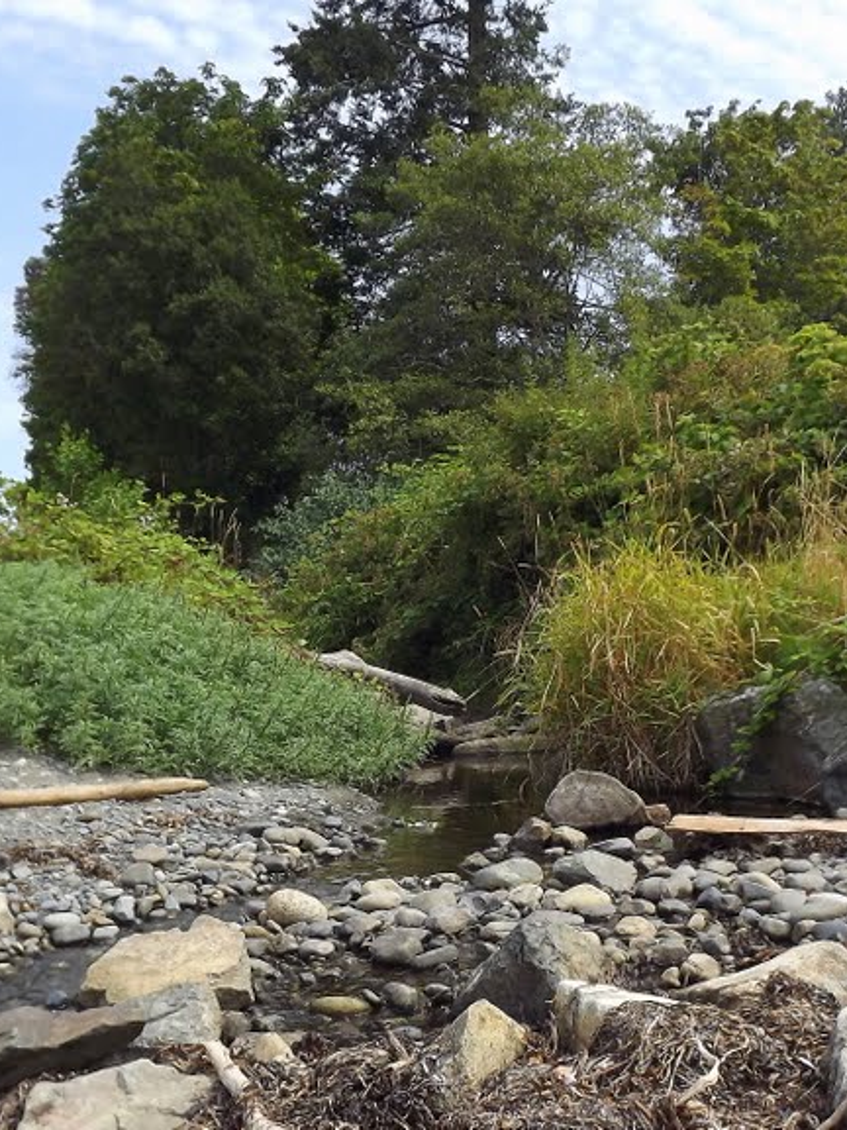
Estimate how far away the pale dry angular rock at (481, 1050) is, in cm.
286.7
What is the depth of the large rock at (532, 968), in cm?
337.5
